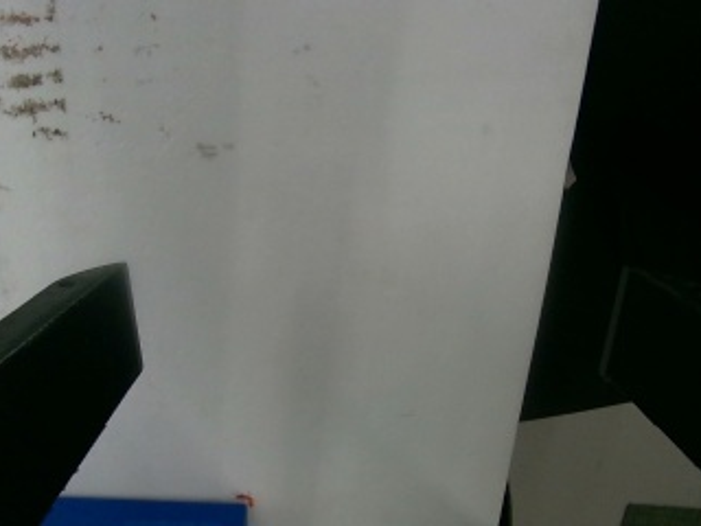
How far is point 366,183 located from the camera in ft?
0.71

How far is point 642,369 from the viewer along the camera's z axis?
0.290ft

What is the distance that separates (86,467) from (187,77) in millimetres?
208

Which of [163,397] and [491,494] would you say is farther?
[491,494]

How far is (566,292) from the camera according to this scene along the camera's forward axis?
370mm

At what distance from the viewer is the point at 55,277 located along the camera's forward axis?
8.51 inches

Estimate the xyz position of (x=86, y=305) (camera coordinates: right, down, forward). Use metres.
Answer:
(-0.044, 0.007, 0.077)

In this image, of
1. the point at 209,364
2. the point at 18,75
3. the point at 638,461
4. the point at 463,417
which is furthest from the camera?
the point at 638,461

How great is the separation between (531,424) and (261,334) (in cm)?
94.6

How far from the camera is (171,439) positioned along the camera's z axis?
0.24m

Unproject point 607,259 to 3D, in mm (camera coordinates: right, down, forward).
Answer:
(191, -2, 364)

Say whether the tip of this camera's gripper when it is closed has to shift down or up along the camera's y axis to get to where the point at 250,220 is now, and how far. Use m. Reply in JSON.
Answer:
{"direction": "up", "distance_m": 0.027}

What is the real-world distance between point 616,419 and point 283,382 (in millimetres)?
1037

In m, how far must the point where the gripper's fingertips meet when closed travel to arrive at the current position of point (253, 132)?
0.12

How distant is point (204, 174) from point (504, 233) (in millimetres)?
142

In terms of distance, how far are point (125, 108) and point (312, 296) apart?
11.8cm

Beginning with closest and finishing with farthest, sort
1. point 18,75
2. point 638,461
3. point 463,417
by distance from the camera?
point 18,75, point 463,417, point 638,461

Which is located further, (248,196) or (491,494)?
(491,494)

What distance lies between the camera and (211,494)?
25.6 centimetres

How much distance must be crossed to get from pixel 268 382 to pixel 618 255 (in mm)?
278

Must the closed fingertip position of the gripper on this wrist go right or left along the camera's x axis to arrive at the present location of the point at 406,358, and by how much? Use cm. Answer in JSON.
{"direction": "right", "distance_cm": 2.5}

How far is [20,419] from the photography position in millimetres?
62

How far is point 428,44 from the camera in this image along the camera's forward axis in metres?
0.20

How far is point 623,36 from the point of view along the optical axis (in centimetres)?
31.9

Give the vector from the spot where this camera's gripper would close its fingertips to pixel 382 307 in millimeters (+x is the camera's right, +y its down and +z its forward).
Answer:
(12, 14, 121)

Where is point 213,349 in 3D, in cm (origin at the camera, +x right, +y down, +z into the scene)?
(-6.8, 4.3, 23.3)
